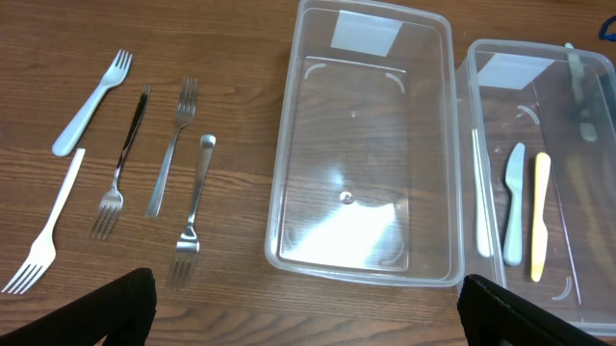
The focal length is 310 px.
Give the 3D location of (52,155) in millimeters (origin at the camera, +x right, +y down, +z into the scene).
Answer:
(-310, -23, 374)

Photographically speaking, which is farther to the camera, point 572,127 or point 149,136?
point 572,127

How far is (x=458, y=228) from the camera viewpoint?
30.3 cm

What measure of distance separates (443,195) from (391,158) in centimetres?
8.4

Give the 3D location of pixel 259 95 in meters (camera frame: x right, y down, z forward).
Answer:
(-0.069, -0.108, 0.429)

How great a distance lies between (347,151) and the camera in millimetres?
418

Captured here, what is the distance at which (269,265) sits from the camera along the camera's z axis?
36.0 cm

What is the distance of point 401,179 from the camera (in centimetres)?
41.3

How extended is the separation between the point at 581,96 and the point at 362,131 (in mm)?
301

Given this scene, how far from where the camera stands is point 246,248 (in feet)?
1.195

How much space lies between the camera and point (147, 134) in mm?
395

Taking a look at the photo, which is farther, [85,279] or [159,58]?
[159,58]

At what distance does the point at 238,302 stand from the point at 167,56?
0.341 meters

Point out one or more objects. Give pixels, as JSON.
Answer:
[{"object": "empty container", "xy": [279, 193]}]

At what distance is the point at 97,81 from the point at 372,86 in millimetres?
376

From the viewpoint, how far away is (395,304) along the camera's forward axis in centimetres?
36.2

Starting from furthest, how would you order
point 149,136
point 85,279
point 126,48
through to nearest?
point 126,48, point 149,136, point 85,279

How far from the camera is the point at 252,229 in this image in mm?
372
